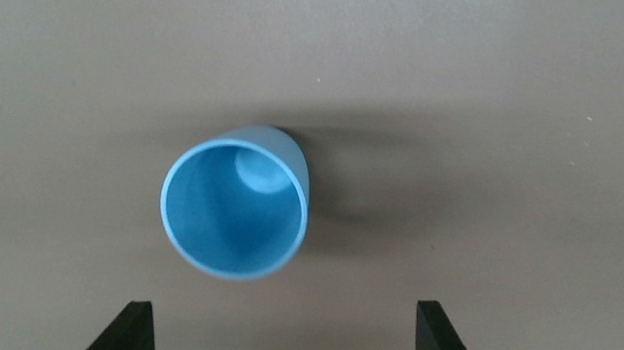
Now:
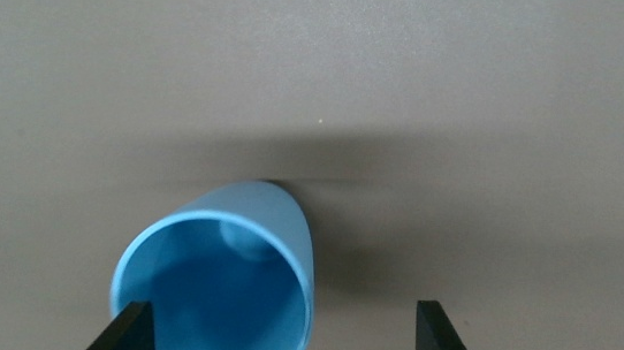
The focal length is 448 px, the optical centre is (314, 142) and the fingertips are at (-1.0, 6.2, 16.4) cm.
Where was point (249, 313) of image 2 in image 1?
[257, 227]
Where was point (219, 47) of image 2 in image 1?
[236, 17]
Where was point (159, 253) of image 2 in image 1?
[192, 178]
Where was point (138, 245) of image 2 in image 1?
[177, 169]
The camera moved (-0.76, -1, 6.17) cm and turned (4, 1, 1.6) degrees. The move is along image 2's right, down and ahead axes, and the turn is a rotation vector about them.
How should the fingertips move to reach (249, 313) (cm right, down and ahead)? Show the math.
In image 1: (257, 227)
Lens distortion: small
Without the rotation = (257, 227) rotated by (-4, -1, -1.6) degrees = (251, 262)
Disparity in y = 262 - 313 = -51 px
Pixels from centre = 262 - 142 = 120 px
Depth = (focal length * move down - pixels from centre * move ahead) / disparity = (448 * (-1) - 120 * 6.17) / (-51) = (-448 - 740.4) / (-51) = -1188.4 / (-51) = 23.3 cm
Right of the camera = (x - centre x) * depth / focal length = (249 - 314) * 23.3 / 448 = -3.4 cm
Down from the camera = (y - centre y) * depth / focal length = (313 - 142) * 23.3 / 448 = 8.9 cm
From the fingertips = (right, down, depth) - fingertips = (-3.4, 8.9, 23.3) - (-1.0, 6.2, 16.4) = (-2.4, 2.7, 6.9) cm
Between the fingers? no
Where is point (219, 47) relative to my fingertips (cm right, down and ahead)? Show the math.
In image 1: (236, 17)
Lens distortion: small
Without the rotation = (236, 17) rotated by (-4, -1, -1.6) degrees = (226, 52)
Disparity in x = 226 - 219 = 7 px, too small to triangulate
Depth by eye ~ 26.1 cm
Right of the camera = (x - centre x) * depth / focal length = (219 - 314) * 26.1 / 448 = -5.5 cm
Down from the camera = (y - centre y) * depth / focal length = (47 - 142) * 26.1 / 448 = -5.5 cm
From the fingertips = (right, down, depth) - fingertips = (-5.5, -5.5, 26.1) - (-1.0, 6.2, 16.4) = (-4.5, -11.7, 9.7) cm
Between the fingers? no
